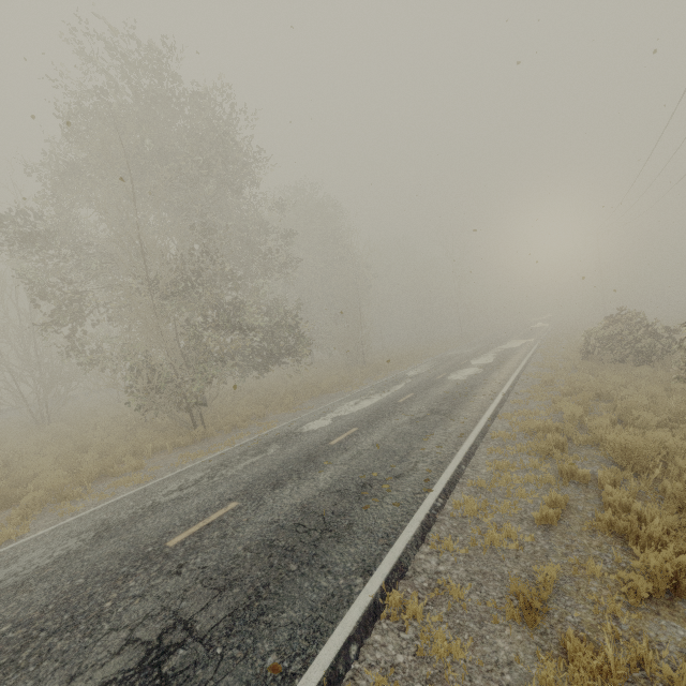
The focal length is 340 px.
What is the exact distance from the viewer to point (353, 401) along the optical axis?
15.8 meters

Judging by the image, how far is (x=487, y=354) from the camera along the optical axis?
84.2 ft

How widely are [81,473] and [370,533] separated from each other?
981 cm

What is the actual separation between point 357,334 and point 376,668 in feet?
83.4

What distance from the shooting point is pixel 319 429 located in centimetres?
1187

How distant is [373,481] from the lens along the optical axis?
7.48 m

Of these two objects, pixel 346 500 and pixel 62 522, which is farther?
pixel 62 522

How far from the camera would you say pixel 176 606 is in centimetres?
456

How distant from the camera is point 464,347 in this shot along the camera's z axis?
3294cm

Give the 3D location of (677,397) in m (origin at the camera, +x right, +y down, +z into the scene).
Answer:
(9.71, 1.57, 9.95)

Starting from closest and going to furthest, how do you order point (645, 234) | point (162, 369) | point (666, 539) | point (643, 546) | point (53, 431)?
point (666, 539)
point (643, 546)
point (162, 369)
point (53, 431)
point (645, 234)

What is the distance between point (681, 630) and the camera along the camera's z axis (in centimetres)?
365

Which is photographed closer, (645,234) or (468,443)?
(468,443)

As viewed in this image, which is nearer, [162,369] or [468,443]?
[468,443]

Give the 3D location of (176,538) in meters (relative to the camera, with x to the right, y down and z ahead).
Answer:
(-2.99, 3.51, 6.15)

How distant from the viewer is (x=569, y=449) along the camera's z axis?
27.3 ft

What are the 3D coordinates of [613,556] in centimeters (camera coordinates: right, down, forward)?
(377, 298, 478)

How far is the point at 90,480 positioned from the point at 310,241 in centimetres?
2712

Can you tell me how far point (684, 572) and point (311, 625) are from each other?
443cm

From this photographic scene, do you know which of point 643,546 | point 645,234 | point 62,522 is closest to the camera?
point 643,546

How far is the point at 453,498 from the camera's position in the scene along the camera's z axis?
22.0 feet

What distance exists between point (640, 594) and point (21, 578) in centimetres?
891
